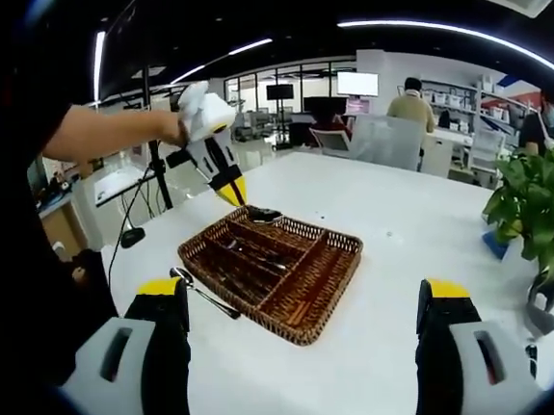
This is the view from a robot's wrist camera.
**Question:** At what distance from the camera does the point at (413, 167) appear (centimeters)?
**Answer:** 91.3 cm.

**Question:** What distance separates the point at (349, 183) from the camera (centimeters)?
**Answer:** 83.5 cm.

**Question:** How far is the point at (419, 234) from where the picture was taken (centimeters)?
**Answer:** 48.2 cm.

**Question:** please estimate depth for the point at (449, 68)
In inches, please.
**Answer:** 102.8 in.

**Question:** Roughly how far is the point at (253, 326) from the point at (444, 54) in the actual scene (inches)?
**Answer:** 225.4 in.

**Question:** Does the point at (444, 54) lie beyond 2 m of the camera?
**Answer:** Yes.

